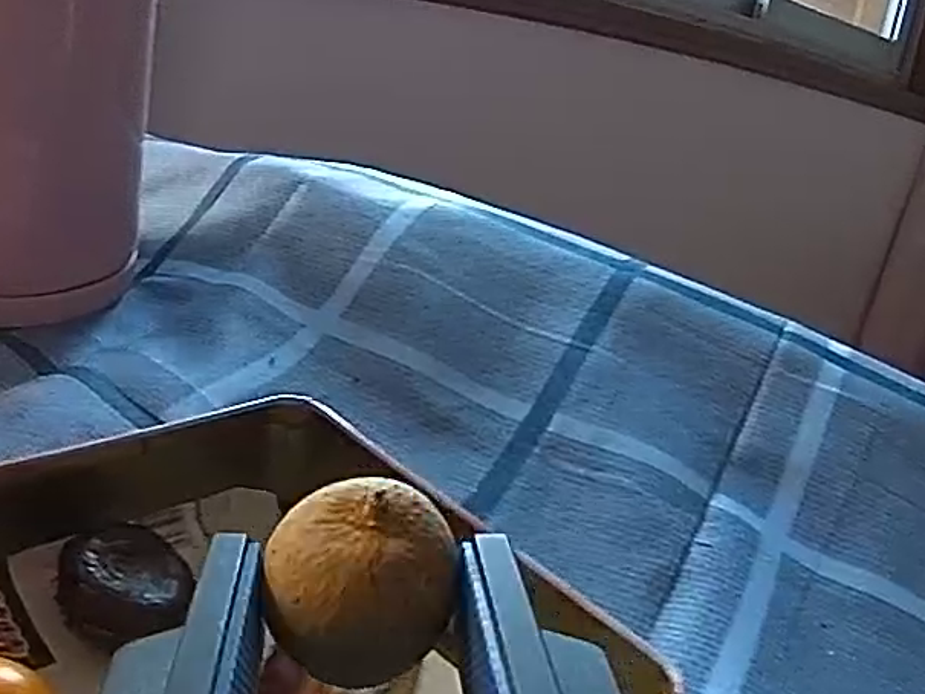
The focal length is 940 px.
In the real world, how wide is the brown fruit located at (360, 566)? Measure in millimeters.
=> 23 mm
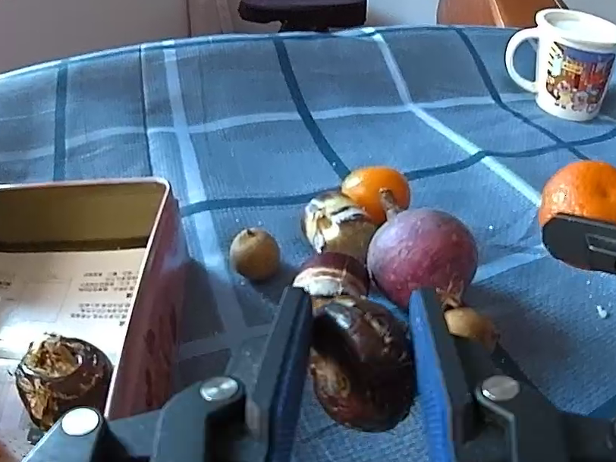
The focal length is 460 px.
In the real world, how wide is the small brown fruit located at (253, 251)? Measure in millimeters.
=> 25 mm
